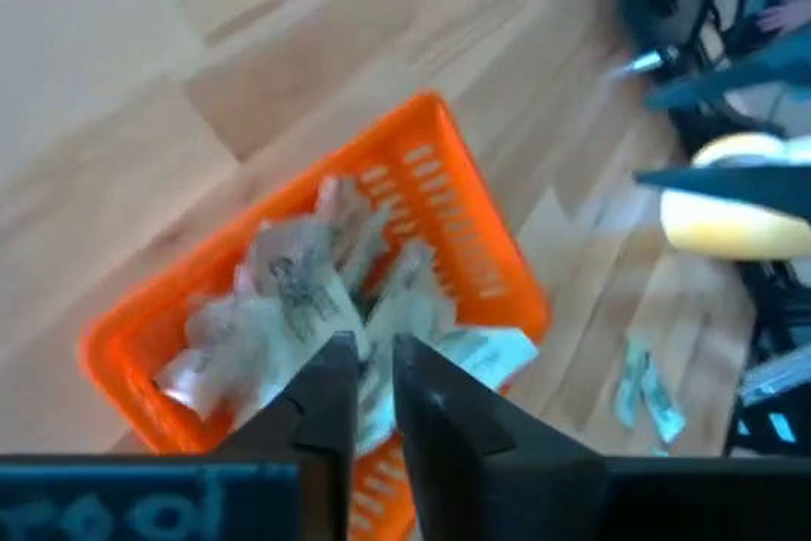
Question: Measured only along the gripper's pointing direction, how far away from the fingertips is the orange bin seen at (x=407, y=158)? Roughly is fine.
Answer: approximately 113 mm

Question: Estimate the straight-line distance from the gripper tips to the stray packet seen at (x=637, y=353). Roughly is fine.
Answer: approximately 344 mm

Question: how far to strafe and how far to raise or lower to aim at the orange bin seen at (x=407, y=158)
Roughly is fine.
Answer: 20 mm right, 31 mm up

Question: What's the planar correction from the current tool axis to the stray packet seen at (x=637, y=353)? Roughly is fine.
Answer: 220 mm right, 128 mm down

